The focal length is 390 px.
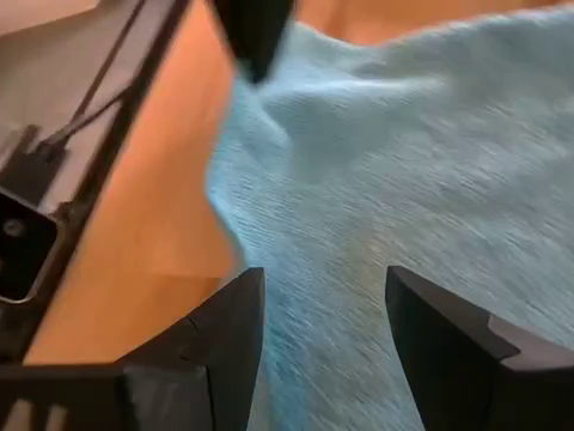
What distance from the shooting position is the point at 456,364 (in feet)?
0.228

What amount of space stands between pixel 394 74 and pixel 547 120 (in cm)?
6.9

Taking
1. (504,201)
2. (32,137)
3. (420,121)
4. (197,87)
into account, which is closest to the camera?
(504,201)

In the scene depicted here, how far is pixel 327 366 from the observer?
0.131 meters

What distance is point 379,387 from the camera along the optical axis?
0.401 feet

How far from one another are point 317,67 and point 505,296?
137 millimetres

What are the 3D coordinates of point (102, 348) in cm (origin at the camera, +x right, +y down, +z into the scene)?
(-7.9, 5.7, 16.6)

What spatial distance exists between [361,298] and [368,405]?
35 mm

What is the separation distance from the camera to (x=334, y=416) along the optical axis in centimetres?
12.3

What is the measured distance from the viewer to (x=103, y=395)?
0.035 meters

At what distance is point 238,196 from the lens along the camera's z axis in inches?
6.97

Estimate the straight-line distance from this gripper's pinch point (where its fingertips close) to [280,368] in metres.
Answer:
0.045

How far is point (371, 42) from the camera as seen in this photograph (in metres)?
0.203

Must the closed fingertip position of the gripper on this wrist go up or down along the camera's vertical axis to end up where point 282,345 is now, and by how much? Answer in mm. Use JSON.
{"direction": "down", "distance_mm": 28}

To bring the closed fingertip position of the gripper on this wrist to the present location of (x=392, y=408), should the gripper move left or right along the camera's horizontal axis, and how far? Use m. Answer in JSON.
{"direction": "right", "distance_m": 0.021}

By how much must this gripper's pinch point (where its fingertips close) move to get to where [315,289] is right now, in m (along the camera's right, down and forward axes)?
(-0.001, 0.009, 0.037)

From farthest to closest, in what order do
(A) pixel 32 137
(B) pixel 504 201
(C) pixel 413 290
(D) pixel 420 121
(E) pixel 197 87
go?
1. (E) pixel 197 87
2. (A) pixel 32 137
3. (D) pixel 420 121
4. (B) pixel 504 201
5. (C) pixel 413 290

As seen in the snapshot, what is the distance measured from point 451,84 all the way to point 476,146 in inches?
1.43

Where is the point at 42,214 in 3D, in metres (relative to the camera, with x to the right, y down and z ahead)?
(-0.118, 0.000, 0.186)

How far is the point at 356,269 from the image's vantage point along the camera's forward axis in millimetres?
144

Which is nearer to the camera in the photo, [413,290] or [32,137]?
[413,290]

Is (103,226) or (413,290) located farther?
(103,226)

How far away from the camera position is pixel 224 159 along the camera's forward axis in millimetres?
187

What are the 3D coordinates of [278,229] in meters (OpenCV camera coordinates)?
(-0.004, 0.006, 0.165)

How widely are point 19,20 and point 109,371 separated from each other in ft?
9.895

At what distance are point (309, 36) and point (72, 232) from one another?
160 millimetres

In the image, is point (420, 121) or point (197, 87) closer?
point (420, 121)
